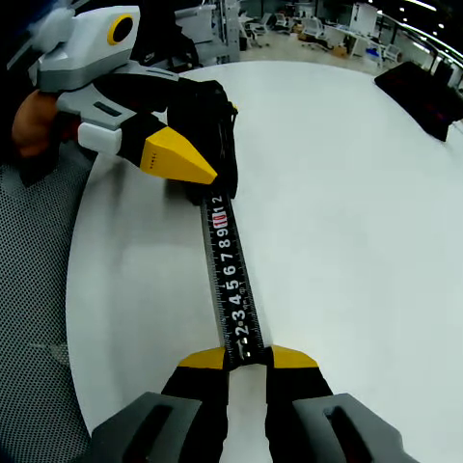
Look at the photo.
[INFO] the tape measure at (233,303) depth value: 11.5 centimetres
[INFO] the tape measure at (233,303) width: 2.2 centimetres
